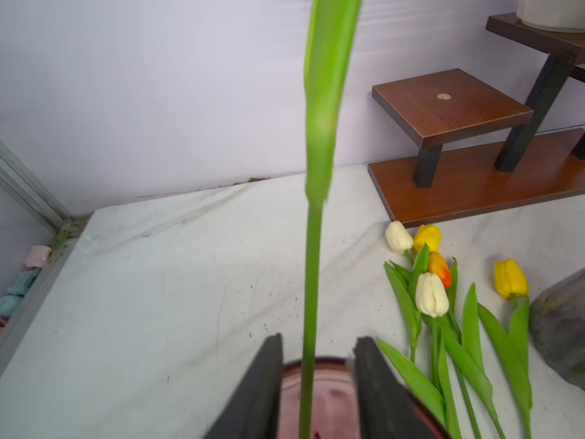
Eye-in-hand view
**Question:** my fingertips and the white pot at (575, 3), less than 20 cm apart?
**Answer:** No.

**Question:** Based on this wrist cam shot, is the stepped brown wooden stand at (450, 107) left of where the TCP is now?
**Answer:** No.

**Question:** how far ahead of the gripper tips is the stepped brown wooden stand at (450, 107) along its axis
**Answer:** Approx. 11.6 in.

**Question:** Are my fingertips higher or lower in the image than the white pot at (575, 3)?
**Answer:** Lower.

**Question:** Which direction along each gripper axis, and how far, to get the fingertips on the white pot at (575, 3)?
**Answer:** 10.7 in to the right, 5.6 in up and 10.9 in forward.

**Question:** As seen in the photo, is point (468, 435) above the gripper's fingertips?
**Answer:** No.

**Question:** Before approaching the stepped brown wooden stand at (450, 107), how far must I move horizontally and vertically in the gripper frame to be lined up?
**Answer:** 6.7 in to the right and 1.5 in up.

